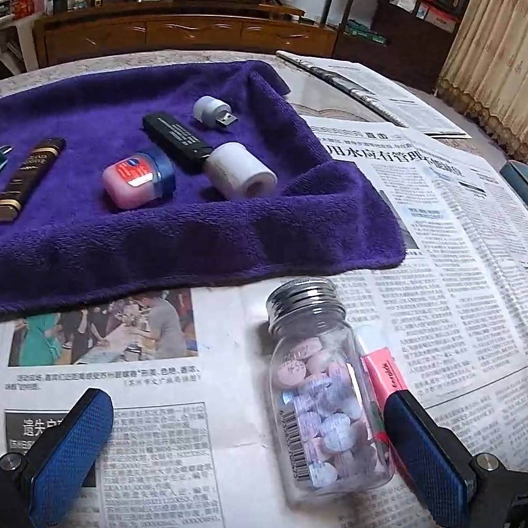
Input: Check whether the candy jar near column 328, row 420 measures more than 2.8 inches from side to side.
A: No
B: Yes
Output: A
